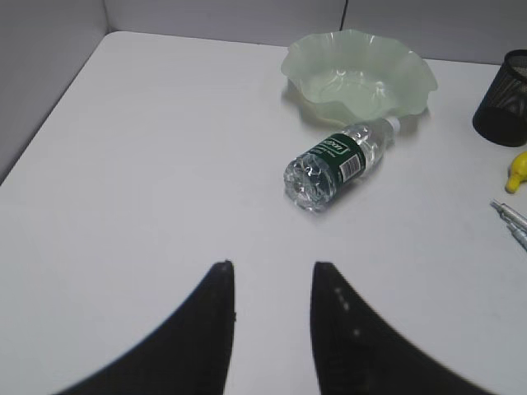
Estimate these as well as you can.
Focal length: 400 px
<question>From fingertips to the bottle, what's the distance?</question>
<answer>approx 33 centimeters</answer>
